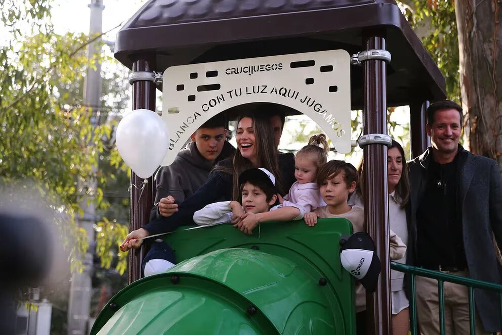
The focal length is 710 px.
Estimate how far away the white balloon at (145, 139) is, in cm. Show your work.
Edge pixels: (142, 108), (142, 178)
Real size: about 34.9 cm
Size in pixels = 178 - 108 = 70 px
Depth = focal length * real size / size in pixels = 710 * 34.9 / 70 = 354.0 cm
